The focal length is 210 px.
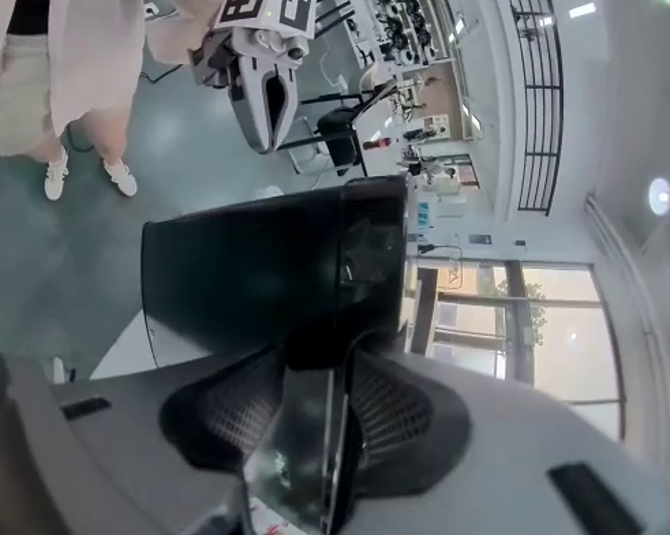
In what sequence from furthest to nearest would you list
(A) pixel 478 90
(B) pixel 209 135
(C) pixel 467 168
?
(C) pixel 467 168, (A) pixel 478 90, (B) pixel 209 135

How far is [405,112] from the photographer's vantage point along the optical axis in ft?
18.50

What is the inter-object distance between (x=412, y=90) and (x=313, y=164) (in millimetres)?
6164

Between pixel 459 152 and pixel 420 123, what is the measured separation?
183.3 cm

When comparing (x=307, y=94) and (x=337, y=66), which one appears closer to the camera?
(x=307, y=94)

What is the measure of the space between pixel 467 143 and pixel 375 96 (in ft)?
25.42

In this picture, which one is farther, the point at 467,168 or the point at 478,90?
the point at 467,168

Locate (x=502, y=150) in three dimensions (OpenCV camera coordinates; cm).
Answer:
(317.2, -205.4, 289.8)

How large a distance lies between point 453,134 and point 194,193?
8.50m

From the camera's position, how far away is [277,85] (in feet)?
0.59

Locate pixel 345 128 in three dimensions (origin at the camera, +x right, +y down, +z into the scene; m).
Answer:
(0.093, -1.007, 1.309)

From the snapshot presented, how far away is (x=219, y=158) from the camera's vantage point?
114.1 cm

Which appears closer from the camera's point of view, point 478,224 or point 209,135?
point 209,135

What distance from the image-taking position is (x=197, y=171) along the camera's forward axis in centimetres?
102.7

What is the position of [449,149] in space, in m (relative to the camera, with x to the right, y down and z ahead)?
(4.456, -4.364, 6.580)

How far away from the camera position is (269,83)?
178 mm

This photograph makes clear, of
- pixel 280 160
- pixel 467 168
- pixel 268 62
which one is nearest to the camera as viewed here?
pixel 268 62

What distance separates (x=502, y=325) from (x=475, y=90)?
5.75m

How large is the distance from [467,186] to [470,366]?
5013mm

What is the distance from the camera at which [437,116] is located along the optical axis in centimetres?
581.1

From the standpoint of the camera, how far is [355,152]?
4.882ft

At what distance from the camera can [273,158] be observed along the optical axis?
1570mm

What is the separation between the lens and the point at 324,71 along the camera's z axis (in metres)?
2.04
